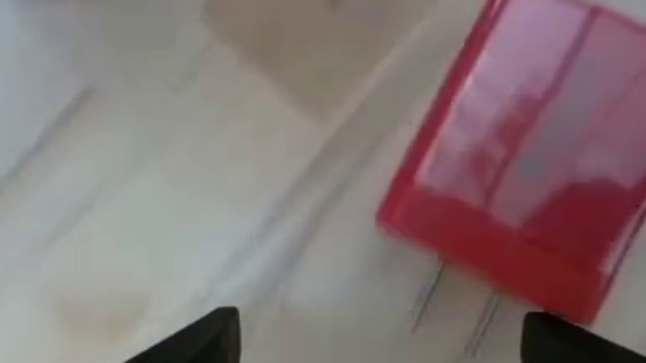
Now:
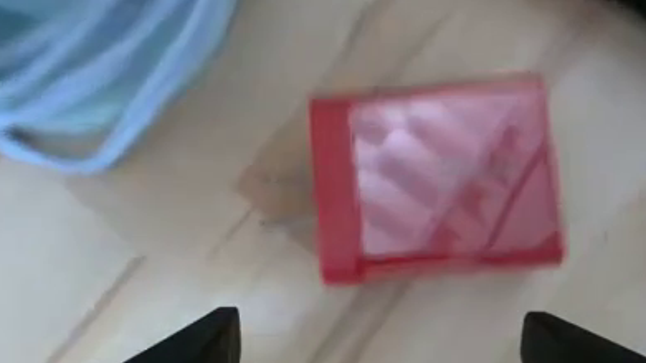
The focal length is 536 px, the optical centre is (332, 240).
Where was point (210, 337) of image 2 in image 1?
on the gripper
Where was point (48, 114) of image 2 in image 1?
out of view
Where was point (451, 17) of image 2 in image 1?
out of view
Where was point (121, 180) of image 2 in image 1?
[72, 2]
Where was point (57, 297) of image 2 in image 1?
out of view
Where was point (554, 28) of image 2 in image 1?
out of view
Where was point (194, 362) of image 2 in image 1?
on the gripper
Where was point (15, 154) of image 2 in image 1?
out of view
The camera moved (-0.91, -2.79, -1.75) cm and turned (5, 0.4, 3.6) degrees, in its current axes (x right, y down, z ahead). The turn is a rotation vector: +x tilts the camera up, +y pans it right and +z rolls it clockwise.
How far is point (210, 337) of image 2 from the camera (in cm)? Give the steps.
Match in image 1: it moves with the camera, so can't triangulate
Depth ≈ 8.9 cm
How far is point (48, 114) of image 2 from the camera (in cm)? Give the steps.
Match in image 1: out of view, so can't triangulate
Depth ≈ 14.9 cm
